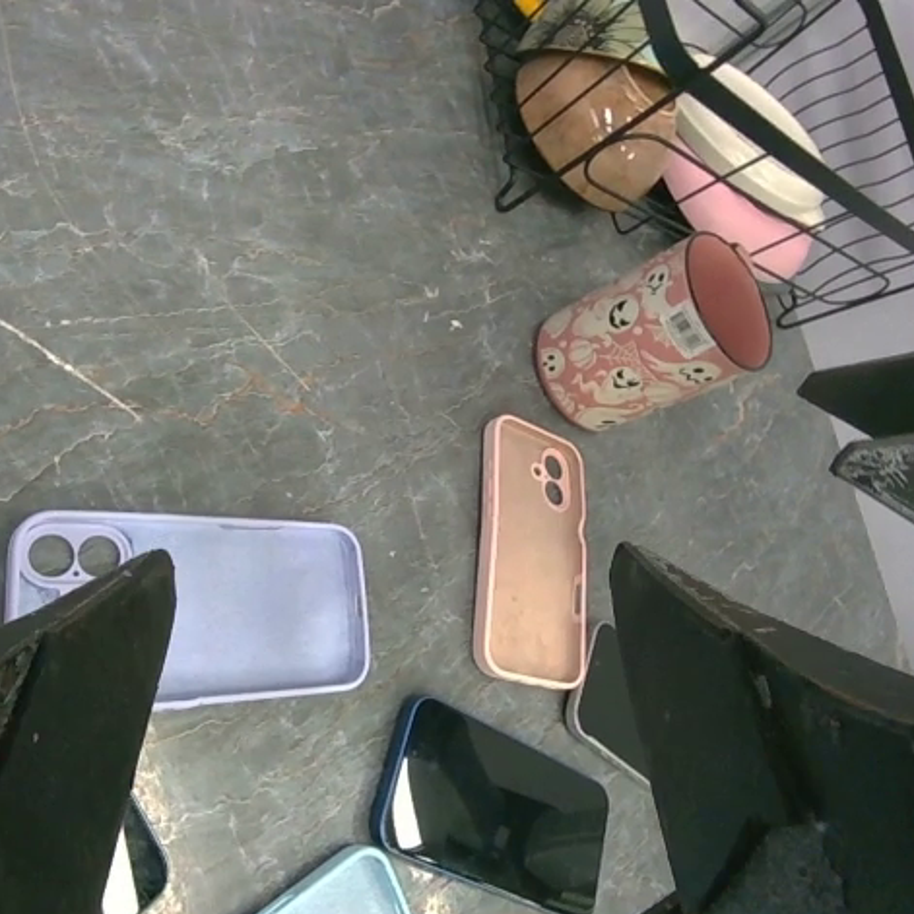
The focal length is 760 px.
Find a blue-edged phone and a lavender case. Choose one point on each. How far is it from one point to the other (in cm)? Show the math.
Blue-edged phone: at (476, 806), depth ≈ 36.2 cm
Lavender case: at (268, 625), depth ≈ 33.4 cm
Offset in the image plane ≈ 13.2 cm
Depth offset = 36.2 - 33.4 = 2.8 cm
Distance = sqrt(offset in the image plane^2 + depth offset^2) = sqrt(13.2^2 + 2.8^2) = 13.5 cm
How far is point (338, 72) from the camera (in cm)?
46.2
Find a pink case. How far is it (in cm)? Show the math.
Position in the image: (532, 544)
Edges: (529, 424), (529, 684)
Apparent size = 684 - 424 = 260 px
True size ≈ 15.4 cm
Depth = focal length * true size / apparent size = 760 * 15.4 / 260 = 45.0 cm
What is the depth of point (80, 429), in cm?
30.8
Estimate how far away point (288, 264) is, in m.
0.397
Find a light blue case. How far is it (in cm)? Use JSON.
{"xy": [352, 893], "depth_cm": 31.8}
